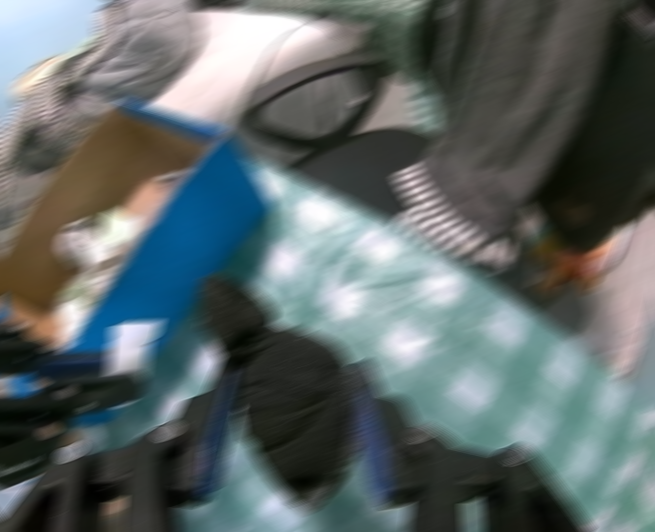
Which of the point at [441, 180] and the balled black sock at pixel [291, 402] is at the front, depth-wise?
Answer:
the balled black sock at pixel [291, 402]
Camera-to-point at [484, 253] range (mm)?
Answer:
~477 mm
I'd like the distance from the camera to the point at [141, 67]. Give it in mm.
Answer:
~804 mm
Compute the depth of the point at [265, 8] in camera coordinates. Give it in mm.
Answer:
~1324 mm
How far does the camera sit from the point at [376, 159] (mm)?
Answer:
~615 mm
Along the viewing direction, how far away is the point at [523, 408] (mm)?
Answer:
~223 mm
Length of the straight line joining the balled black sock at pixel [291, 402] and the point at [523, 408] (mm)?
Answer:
~230 mm
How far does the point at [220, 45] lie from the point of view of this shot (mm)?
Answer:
~972 mm
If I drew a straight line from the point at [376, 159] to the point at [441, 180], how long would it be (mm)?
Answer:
~134 mm
